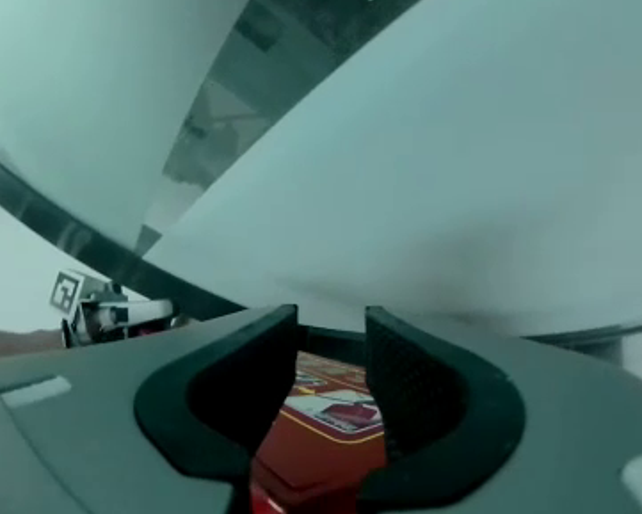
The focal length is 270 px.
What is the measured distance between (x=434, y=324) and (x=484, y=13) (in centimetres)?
11.2

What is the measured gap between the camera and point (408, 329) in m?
0.09

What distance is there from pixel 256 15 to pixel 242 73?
35mm

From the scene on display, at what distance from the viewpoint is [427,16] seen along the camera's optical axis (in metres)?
0.07

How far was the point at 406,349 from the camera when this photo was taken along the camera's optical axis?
8.4 cm

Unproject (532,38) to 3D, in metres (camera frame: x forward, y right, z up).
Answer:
(0.058, 0.078, 0.073)

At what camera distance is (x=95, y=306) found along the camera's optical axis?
0.32 meters

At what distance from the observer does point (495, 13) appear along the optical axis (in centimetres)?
5.6

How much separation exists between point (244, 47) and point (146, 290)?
948 mm

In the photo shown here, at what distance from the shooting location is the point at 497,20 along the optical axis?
0.06 m

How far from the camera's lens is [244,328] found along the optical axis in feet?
0.29

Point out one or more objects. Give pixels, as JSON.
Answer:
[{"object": "lid", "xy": [319, 441]}]

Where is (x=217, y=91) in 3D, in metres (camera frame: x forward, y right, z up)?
(0.131, -0.063, 0.094)

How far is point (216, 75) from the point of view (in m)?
0.12
